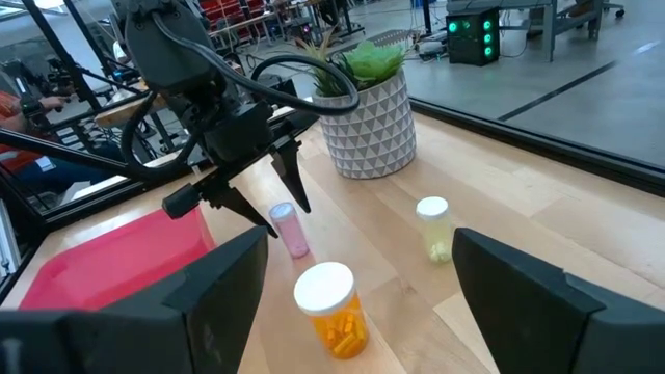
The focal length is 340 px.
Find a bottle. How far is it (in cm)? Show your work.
Pixel: (432, 206)
Endpoints: (424, 231), (451, 226)
Size in the image = sqrt((451 - 424)**2 + (231 - 226)**2) = 27 px
Real size ~ 2.5 cm
Distance from the camera = focal length * real size / size in the image = 340 * 2.5 / 27 = 31.5 cm
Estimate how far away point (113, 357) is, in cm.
4.1
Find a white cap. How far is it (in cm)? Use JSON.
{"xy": [324, 290], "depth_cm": 24.1}
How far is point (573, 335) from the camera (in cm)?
6.1
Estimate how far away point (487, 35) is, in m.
3.603
